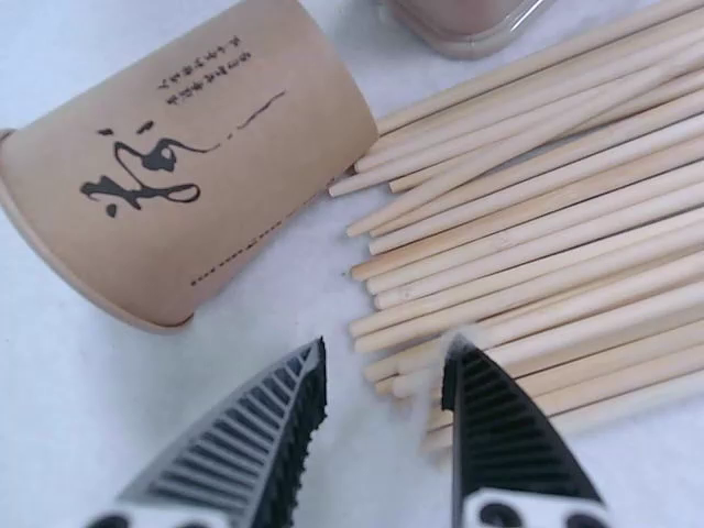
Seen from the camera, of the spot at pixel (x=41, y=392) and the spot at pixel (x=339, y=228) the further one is the spot at pixel (x=41, y=392).
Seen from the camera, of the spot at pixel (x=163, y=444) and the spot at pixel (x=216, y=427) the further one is the spot at pixel (x=163, y=444).
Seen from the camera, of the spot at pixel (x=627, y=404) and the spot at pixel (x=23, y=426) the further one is the spot at pixel (x=23, y=426).
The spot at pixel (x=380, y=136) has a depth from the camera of 15 centimeters.
